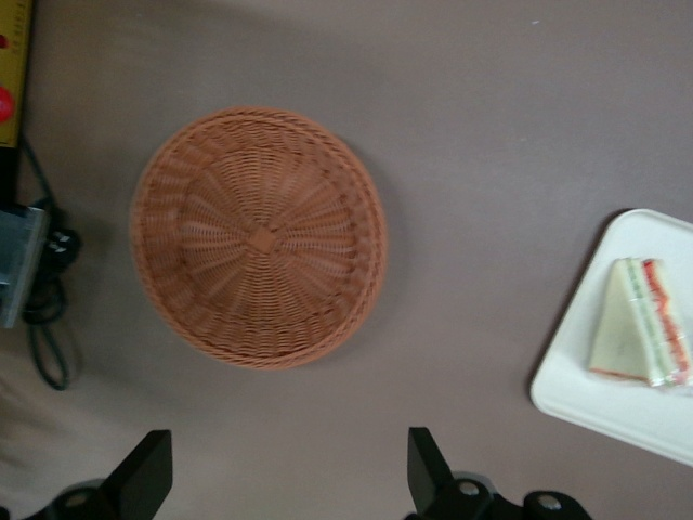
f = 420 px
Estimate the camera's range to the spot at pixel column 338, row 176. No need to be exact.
46 centimeters
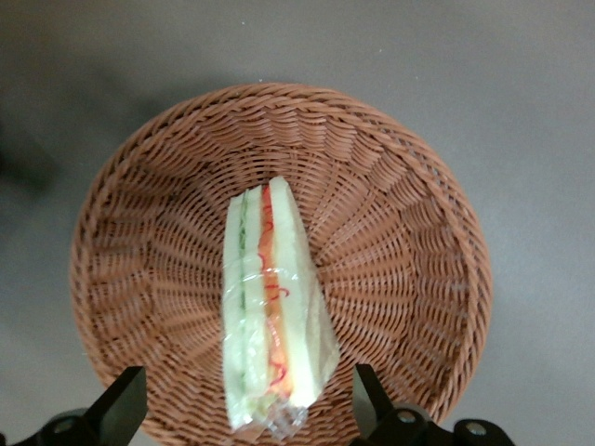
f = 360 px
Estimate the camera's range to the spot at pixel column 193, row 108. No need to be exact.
22 centimeters
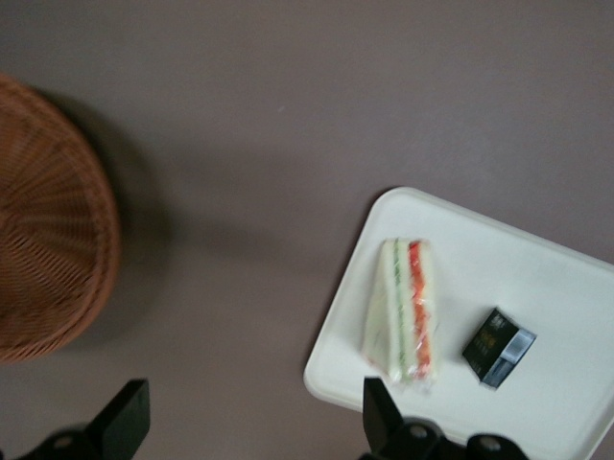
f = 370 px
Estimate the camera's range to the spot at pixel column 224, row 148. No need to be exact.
39 centimeters
